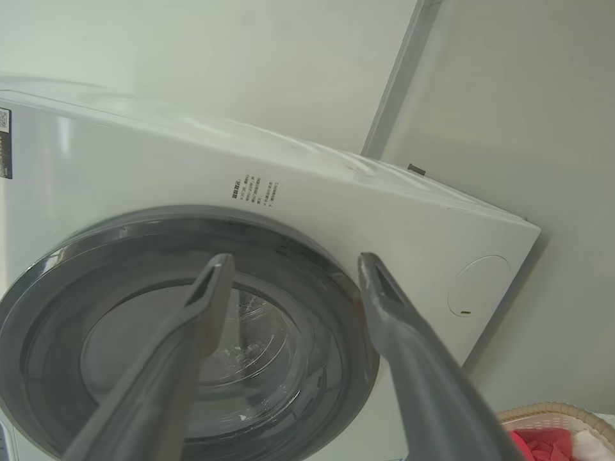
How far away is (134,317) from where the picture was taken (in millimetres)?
419

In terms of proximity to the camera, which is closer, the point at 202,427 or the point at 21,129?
the point at 21,129

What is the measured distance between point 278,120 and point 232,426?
80.5 cm

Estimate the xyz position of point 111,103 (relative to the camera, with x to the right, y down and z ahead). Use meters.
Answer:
(-0.243, -0.157, 0.394)

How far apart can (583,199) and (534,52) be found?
329mm

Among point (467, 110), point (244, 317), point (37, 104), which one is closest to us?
point (37, 104)

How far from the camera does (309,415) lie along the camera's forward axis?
0.492 metres

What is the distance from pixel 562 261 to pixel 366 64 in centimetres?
74.7

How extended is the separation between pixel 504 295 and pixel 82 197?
659mm

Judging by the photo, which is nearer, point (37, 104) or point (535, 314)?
point (37, 104)

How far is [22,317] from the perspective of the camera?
0.346 m

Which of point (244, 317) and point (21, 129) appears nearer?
point (21, 129)

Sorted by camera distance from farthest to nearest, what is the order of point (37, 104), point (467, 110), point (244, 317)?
point (467, 110), point (244, 317), point (37, 104)

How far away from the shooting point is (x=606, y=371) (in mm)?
380

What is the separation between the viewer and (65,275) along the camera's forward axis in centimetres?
34.4

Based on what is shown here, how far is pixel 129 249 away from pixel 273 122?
2.323ft

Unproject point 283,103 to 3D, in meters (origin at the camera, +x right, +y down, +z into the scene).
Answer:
(-0.071, -0.371, 0.945)

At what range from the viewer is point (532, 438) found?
0.373 m

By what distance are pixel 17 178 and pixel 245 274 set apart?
264 mm

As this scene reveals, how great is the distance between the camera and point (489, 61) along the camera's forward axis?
72.9 centimetres

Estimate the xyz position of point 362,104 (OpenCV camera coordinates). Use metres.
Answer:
(0.168, -0.388, 0.998)

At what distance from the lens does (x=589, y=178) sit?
463mm

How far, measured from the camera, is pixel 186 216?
1.146 ft
